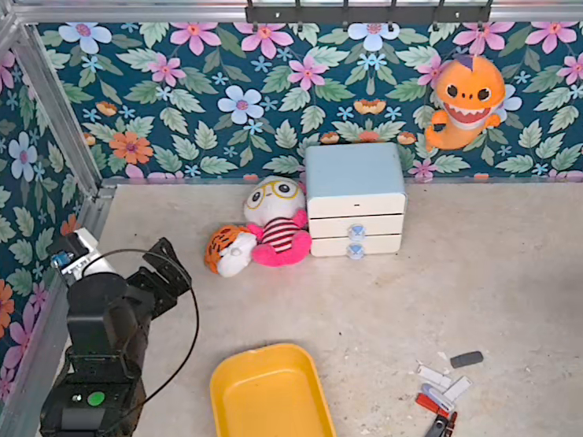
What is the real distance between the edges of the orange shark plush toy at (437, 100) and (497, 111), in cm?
10.5
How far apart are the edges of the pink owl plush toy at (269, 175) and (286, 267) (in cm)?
18.6
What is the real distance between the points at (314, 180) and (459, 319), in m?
0.357
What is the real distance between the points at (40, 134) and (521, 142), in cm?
95.1
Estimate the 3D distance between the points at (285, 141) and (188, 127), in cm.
19.8
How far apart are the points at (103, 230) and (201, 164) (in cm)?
24.2
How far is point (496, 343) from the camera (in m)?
0.990
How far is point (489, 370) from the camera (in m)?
0.958
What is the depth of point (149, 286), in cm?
67.9
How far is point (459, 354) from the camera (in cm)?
97.7
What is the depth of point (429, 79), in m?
1.081
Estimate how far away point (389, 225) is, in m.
1.047
